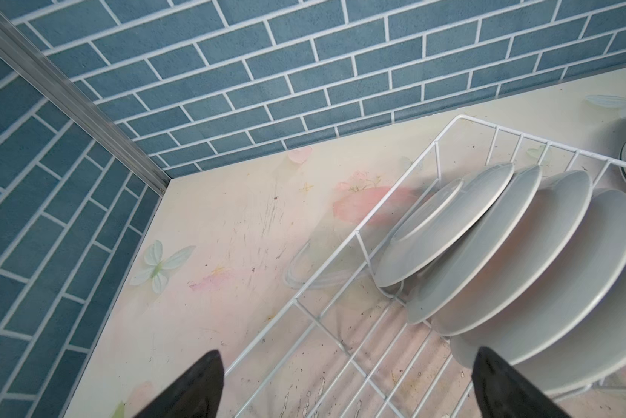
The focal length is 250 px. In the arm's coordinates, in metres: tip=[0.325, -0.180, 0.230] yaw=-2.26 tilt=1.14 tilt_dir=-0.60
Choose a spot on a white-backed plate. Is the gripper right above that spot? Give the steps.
White-backed plate: pixel (467, 255)
Where the gripper would land: (380, 402)
Gap right in the picture: about 0.080 m
Gap up in the picture: about 0.073 m
Picture right, in the arm's axes = (cos(yaw), sin(yaw)) = (cos(-2.26), sin(-2.26)) = (-0.636, -0.772)
Picture up, in the arm's axes = (-sin(yaw), cos(yaw)) = (0.772, -0.636)
Move = gap right * picture right + gap up * picture up = 0.080 * (-0.636, -0.772) + 0.073 * (0.772, -0.636) = (0.005, -0.108) m
Target = tip + move = (0.325, -0.180) + (0.005, -0.108) = (0.330, -0.288) m
Length of the move = sqrt(0.005^2 + (-0.108)^2) = 0.108 m
Lined up (within 0.02 m)? 0.108 >= 0.02, so no
